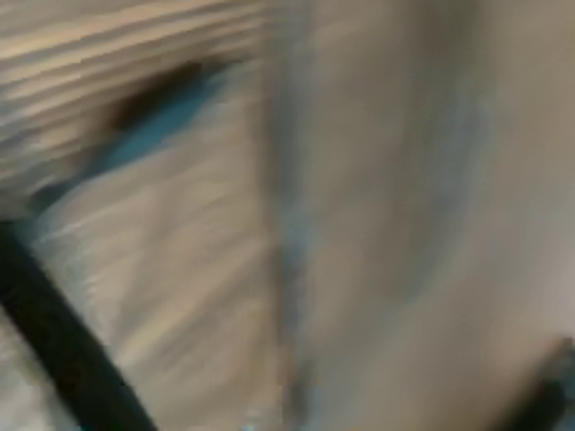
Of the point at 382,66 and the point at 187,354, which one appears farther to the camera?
the point at 382,66

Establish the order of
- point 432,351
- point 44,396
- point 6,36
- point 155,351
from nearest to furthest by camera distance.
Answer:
point 6,36, point 44,396, point 155,351, point 432,351

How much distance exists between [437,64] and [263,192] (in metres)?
0.092

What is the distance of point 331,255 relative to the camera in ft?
0.896

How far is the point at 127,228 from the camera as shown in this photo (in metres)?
0.199

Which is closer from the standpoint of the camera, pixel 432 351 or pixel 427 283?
pixel 427 283

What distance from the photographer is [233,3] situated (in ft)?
0.668

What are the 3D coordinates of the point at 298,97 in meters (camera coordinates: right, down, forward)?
(0.003, -0.034, 0.235)

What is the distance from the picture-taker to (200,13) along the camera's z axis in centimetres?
19.6

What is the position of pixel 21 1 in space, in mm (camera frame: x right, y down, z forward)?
(-52, -42, 158)

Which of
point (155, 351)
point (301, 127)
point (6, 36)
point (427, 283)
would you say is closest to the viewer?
point (6, 36)

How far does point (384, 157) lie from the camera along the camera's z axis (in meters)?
0.281

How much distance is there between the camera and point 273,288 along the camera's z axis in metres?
0.253

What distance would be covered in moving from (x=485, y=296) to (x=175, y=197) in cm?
21.9

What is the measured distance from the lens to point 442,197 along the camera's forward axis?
0.322 meters

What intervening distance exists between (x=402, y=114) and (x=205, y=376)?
0.111 meters

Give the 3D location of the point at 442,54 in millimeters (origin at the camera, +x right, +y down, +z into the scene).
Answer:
(54, -57, 290)

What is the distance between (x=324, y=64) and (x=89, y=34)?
8.6 centimetres

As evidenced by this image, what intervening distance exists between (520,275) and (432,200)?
0.119 m

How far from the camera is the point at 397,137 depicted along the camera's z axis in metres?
0.284

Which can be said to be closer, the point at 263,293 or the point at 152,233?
the point at 152,233

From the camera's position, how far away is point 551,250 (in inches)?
17.17

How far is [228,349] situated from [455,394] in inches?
7.25
